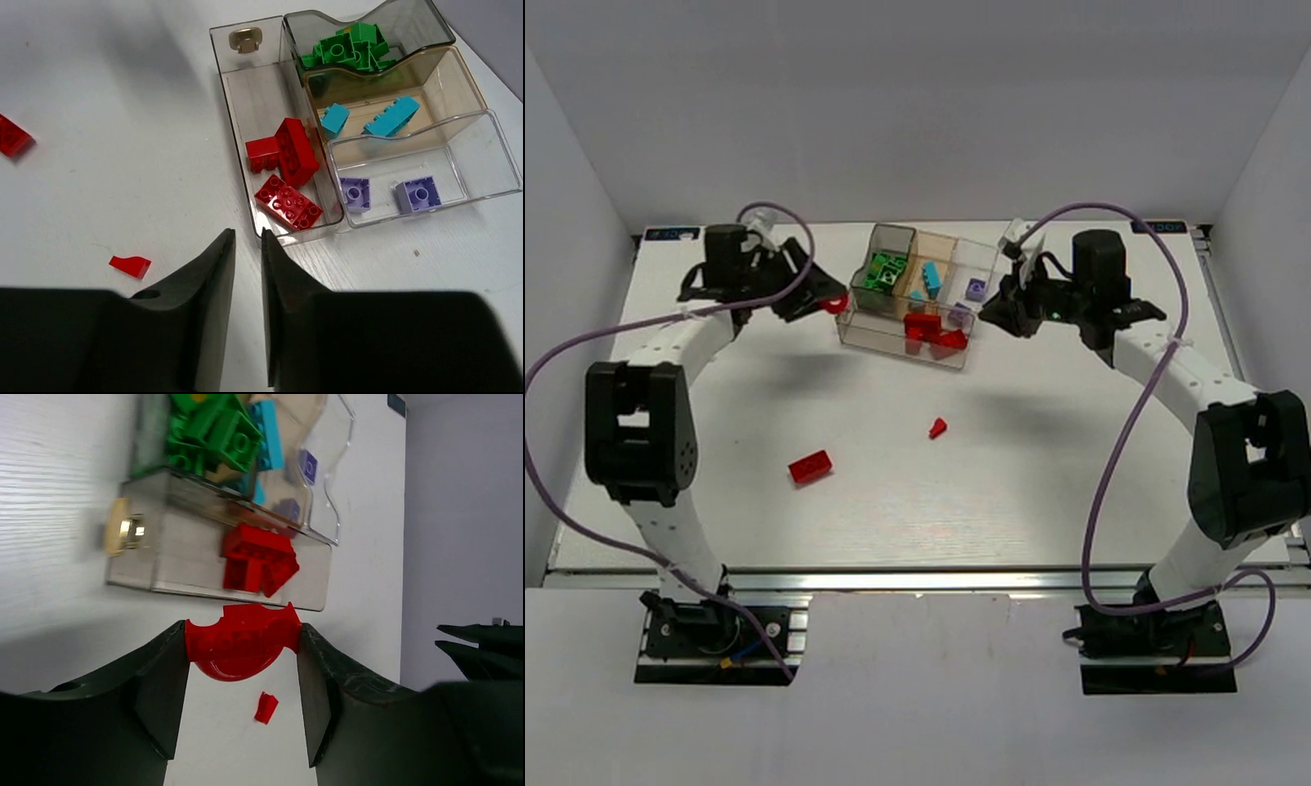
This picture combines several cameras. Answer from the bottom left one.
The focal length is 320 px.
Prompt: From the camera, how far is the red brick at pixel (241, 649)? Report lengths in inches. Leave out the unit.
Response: 5.4

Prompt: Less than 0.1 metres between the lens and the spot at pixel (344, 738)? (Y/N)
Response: Y

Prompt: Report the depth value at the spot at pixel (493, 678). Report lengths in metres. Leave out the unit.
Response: 0.313

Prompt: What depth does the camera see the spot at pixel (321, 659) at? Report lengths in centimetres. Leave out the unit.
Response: 9.6

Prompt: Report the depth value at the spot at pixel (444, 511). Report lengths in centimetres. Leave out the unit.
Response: 71.8

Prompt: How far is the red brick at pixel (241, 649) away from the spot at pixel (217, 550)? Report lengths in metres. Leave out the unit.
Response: 0.197

